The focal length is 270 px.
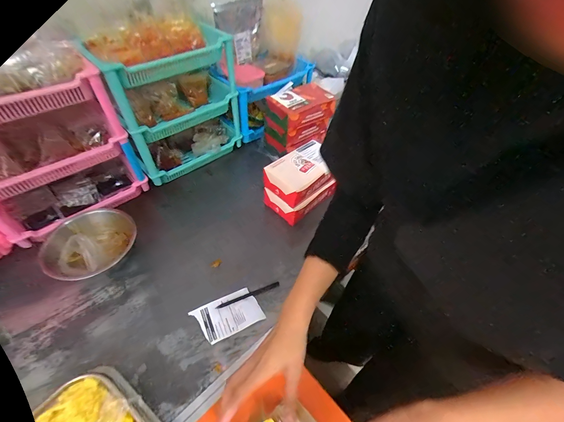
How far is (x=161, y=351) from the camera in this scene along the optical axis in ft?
1.626

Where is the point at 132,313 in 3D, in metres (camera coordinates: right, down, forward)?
(-0.299, 0.205, 0.532)

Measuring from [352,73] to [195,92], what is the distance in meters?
0.617

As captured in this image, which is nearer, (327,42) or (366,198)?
(366,198)

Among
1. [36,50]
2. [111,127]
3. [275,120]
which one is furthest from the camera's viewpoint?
[275,120]

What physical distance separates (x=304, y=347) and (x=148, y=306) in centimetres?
34.8

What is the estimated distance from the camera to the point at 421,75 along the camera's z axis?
316mm

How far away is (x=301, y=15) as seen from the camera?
94.8 cm

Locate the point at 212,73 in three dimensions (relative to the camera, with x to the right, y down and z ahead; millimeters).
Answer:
(-194, -385, 745)

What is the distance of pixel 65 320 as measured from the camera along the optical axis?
52.8 cm

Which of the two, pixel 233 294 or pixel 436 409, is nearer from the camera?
pixel 436 409

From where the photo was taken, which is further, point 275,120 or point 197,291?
point 275,120

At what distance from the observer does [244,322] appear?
20.92 inches

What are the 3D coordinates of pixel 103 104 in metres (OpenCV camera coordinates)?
(-0.396, -0.235, 0.590)

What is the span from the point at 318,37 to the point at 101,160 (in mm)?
965

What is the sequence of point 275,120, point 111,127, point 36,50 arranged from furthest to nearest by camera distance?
point 275,120 > point 111,127 > point 36,50

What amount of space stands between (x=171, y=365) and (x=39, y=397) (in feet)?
0.669

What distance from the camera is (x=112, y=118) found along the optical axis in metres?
0.650

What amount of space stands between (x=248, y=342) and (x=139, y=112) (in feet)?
1.968

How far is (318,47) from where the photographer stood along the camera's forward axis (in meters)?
1.136

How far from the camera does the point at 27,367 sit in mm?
473

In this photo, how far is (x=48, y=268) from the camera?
0.514 meters

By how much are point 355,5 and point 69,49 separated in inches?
43.09
